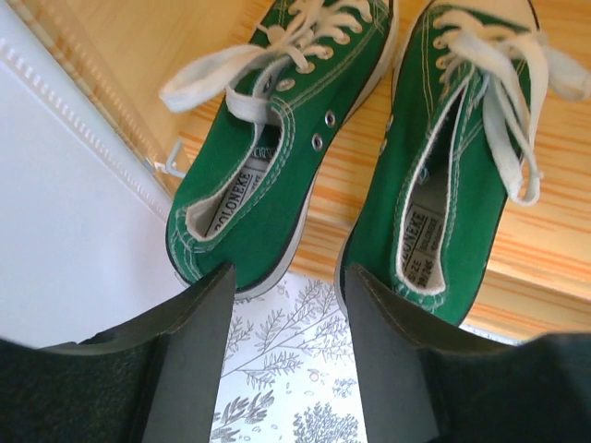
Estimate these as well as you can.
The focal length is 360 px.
> Where along the depth axis is the surface at (76, 336), counting from the camera?
158 millimetres
> How far does the camera sit from the surface at (281, 367)?
322 millimetres
> From this vantage point, how far off is the surface at (287, 177)?
155 millimetres
> Looking at this photo, would you say the surface at (76, 368) is nearer to the camera than the surface at (466, 101)?
yes
